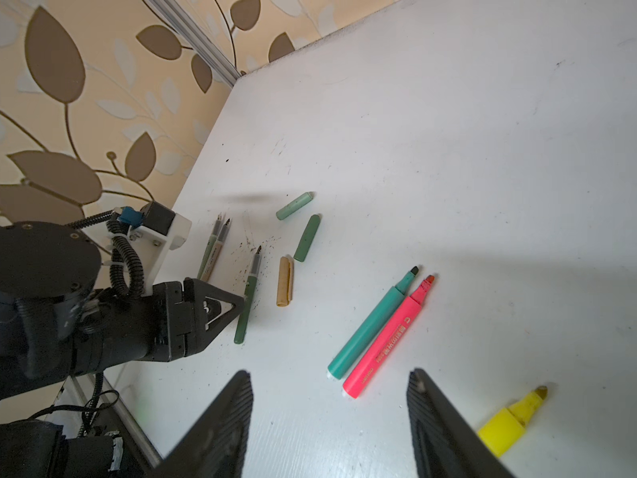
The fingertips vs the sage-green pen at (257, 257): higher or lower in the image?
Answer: Lower.
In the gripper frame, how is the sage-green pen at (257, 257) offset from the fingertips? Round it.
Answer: 10 cm to the left, 11 cm down, 26 cm forward.
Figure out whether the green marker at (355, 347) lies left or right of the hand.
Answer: Right.
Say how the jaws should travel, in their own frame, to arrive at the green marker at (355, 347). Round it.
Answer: 3 cm to the right, 11 cm down, 11 cm forward.
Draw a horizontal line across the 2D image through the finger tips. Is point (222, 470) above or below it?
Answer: Below.
